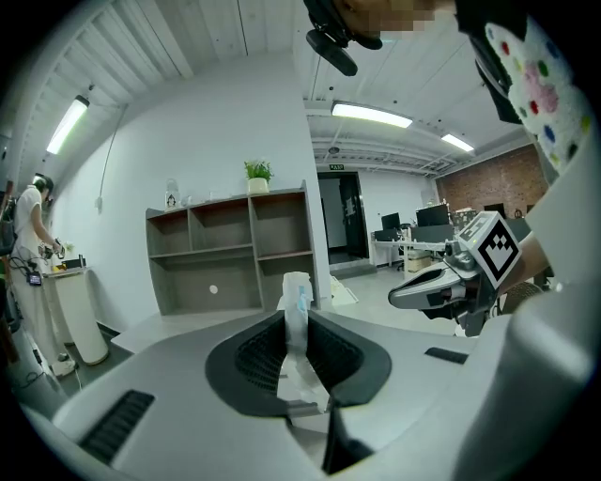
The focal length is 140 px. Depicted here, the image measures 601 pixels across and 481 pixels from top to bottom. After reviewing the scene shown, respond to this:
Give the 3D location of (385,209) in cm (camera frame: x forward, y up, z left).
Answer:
(366.7, 91.2, -249.2)

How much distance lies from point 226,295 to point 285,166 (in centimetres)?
79.5

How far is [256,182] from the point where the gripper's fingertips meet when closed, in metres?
0.619

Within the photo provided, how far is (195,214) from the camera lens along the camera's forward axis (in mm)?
616

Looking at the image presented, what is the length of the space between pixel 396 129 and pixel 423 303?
11.644 ft

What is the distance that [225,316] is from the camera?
61.8 centimetres

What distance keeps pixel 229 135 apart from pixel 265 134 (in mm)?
226

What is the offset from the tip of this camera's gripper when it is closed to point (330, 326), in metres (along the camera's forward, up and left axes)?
(-0.028, -0.002, -0.012)

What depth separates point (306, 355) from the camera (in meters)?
0.097

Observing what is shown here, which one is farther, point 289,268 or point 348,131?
point 348,131

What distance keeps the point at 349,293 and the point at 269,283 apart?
808mm

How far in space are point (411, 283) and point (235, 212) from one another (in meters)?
0.771

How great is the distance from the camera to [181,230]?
67.7 cm

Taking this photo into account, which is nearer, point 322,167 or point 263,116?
point 263,116

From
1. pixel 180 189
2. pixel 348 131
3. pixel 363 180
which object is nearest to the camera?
pixel 180 189

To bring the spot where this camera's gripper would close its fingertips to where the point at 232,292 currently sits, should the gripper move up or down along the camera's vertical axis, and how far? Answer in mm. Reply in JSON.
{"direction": "down", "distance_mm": 236}

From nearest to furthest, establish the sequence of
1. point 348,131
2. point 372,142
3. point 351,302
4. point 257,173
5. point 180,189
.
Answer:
point 257,173
point 180,189
point 351,302
point 348,131
point 372,142

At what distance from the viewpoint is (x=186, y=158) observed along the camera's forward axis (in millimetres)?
673

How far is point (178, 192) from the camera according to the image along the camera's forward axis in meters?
0.657

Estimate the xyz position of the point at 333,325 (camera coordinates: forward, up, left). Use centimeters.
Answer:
(8.2, -5.5, -2.2)

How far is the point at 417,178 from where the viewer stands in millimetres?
3731

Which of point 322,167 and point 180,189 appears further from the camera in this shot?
point 322,167

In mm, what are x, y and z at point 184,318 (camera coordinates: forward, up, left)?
(568, -412, 608)

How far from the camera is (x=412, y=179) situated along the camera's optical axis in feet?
12.195

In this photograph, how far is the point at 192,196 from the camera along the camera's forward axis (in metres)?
0.682

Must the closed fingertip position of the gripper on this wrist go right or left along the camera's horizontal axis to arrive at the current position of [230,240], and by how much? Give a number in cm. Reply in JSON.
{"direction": "left", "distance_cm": 37.5}

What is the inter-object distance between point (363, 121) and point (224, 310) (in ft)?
10.725
